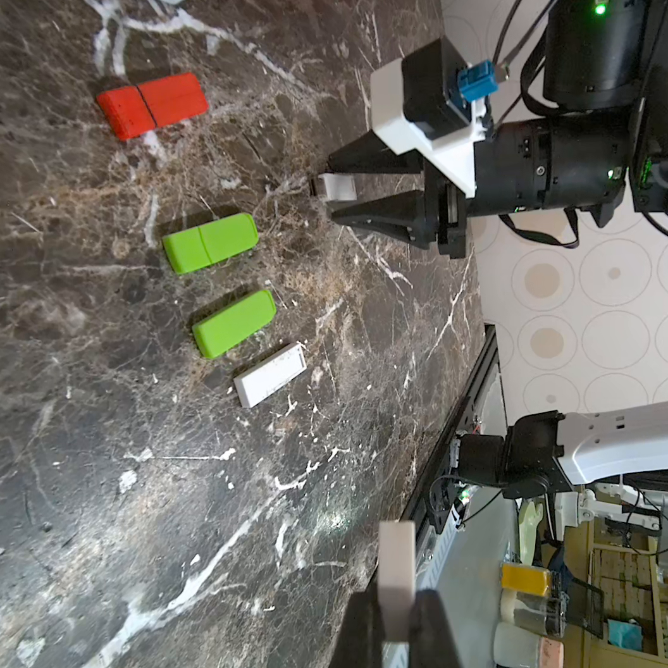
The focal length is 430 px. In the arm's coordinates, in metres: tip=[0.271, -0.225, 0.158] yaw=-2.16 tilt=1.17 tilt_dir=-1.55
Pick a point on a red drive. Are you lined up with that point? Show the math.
Red drive: at (152, 105)
Spot straight below the gripper: (48, 529)
Gap right in the image ≈ 0.025 m
Gap up in the image ≈ 0.173 m
Image right, in the arm's axes = (cos(yaw), sin(yaw)) = (cos(-2.16), sin(-2.16)) = (-0.556, -0.831)
Image up, in the arm's axes = (-sin(yaw), cos(yaw)) = (0.831, -0.556)
Move = gap right * image right + gap up * image up = 0.025 * (-0.556, -0.831) + 0.173 * (0.831, -0.556) = (0.130, -0.117) m
New position = tip + move = (0.271, -0.225) + (0.130, -0.117) = (0.401, -0.342) m
Length of the move = sqrt(0.130^2 + (-0.117)^2) = 0.175 m
Lined up (within 0.02 m)? 0.175 >= 0.02, so no
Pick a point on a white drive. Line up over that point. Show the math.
White drive: at (268, 384)
Spot straight below the gripper: (48, 529)
Gap right in the image ≈ 0.108 m
Gap up in the image ≈ 0.058 m
Image right, in the arm's axes = (cos(yaw), sin(yaw)) = (cos(-2.16), sin(-2.16)) = (-0.556, -0.831)
Image up, in the arm's axes = (-sin(yaw), cos(yaw)) = (0.831, -0.556)
Move = gap right * image right + gap up * image up = 0.108 * (-0.556, -0.831) + 0.058 * (0.831, -0.556) = (-0.012, -0.122) m
New position = tip + move = (0.271, -0.225) + (-0.012, -0.122) = (0.259, -0.347) m
Length of the move = sqrt((-0.012)^2 + (-0.122)^2) = 0.123 m
Lined up before the move (within 0.02 m)? 0.123 >= 0.02, so no
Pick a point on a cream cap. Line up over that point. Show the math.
Cream cap: at (396, 558)
Spot straight below the gripper: (48, 529)
Gap right in the image ≈ -0.005 m (as if seen from straight overhead; perspective puts the point's pixel right of the landing spot)
Gap up in the image ≈ 0.013 m (as if seen from straight overhead; perspective puts the point's pixel below the landing spot)
Image right, in the arm's axes = (cos(yaw), sin(yaw)) = (cos(-2.16), sin(-2.16)) = (-0.556, -0.831)
Image up, in the arm's axes = (-sin(yaw), cos(yaw)) = (0.831, -0.556)
Move = gap right * image right + gap up * image up = -0.005 * (-0.556, -0.831) + 0.013 * (0.831, -0.556) = (0.014, -0.003) m
New position = tip + move = (0.271, -0.225) + (0.014, -0.003) = (0.285, -0.228) m
Length of the move = sqrt(0.014^2 + (-0.003)^2) = 0.014 m
Lined up before the move (within 0.02 m)? 0.014 < 0.02, so yes
